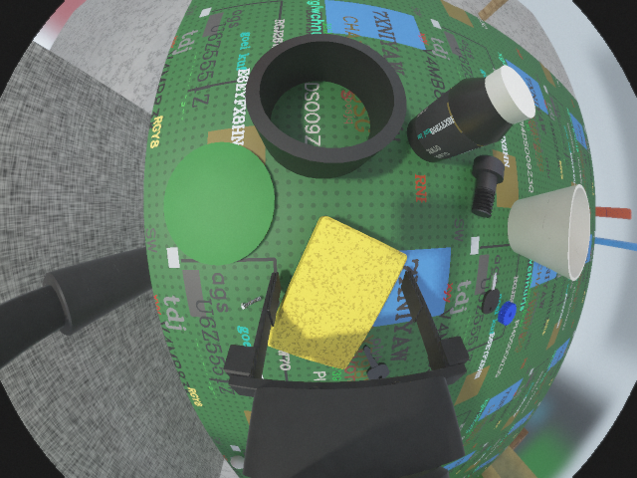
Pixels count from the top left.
The z-distance from the camera to the bolt at (246,305) is 6.0 inches.
Of the two, the key at (375,366) and the coaster at (219,203), the farther is the key.
The distance from point (394,51) to the sponge at (334,294) is 8.7 inches.
In this image, the depth of the sponge at (334,294) is roughly 5.1 inches.
